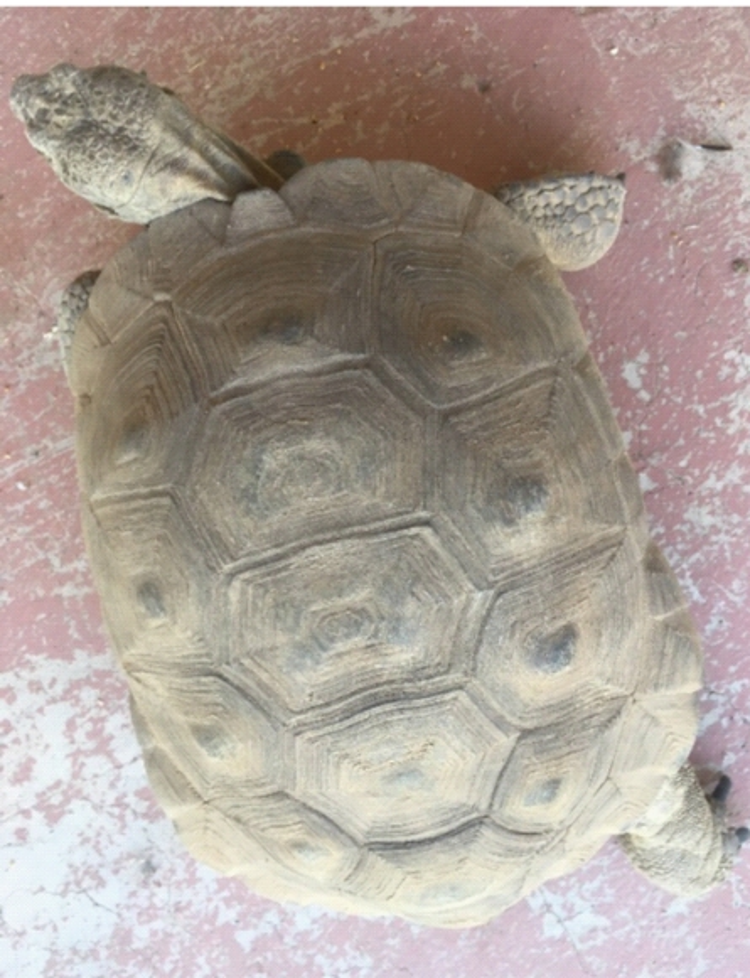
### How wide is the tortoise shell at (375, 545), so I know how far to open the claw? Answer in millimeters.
179 millimeters

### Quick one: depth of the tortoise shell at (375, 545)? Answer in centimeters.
46.6 centimeters

